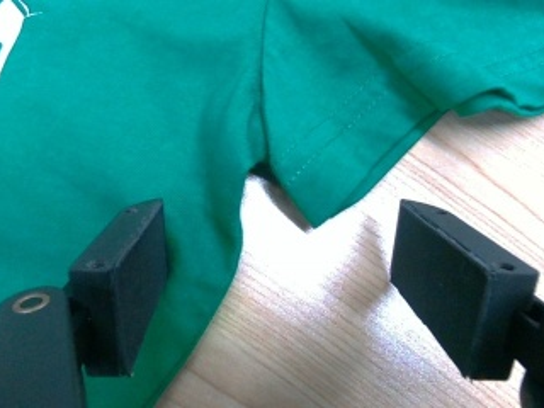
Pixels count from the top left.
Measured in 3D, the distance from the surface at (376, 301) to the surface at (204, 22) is 103 millimetres.
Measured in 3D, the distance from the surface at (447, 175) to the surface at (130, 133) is 102 millimetres.
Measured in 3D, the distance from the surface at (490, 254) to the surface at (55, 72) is 129 millimetres.
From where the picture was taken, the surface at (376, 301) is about 111 millimetres away.
